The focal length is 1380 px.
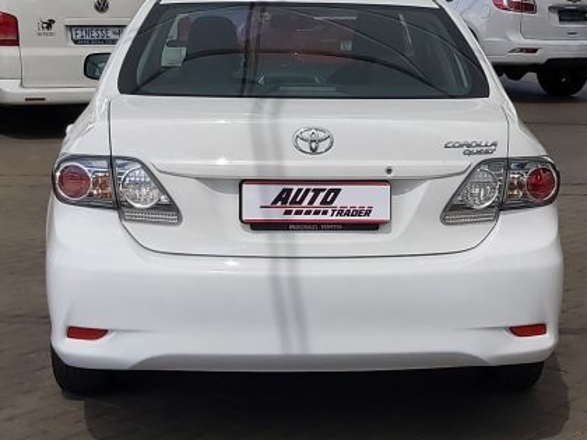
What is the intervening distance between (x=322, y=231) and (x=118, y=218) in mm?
675

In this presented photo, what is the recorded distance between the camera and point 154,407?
536 cm

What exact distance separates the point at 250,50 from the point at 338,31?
0.37m

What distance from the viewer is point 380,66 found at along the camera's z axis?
5.27 metres

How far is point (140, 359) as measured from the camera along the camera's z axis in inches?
179

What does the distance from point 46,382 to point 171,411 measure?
638mm

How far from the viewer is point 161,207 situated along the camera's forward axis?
455 cm

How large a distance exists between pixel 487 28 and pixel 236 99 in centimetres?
1153

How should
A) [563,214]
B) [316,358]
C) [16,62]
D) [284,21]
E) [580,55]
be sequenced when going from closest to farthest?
[316,358]
[284,21]
[563,214]
[16,62]
[580,55]

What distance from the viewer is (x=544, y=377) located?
573 cm

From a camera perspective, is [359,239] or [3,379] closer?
[359,239]

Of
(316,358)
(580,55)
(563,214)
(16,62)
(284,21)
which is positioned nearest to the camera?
(316,358)

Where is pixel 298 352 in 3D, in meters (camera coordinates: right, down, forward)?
(0.02, 0.43, 4.50)

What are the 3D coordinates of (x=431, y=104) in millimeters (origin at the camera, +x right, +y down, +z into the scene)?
(490, -413, 4913)

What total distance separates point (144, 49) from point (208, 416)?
143 centimetres

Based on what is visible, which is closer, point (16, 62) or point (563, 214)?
point (563, 214)

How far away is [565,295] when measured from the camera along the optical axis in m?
7.07

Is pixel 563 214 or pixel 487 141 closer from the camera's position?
pixel 487 141

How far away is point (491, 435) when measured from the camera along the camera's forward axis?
5.07 meters

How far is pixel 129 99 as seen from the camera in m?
4.96

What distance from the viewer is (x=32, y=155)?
1162 centimetres

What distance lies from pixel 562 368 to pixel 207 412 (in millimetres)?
1582

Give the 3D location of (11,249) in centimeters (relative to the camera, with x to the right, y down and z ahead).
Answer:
(-163, 17, 813)
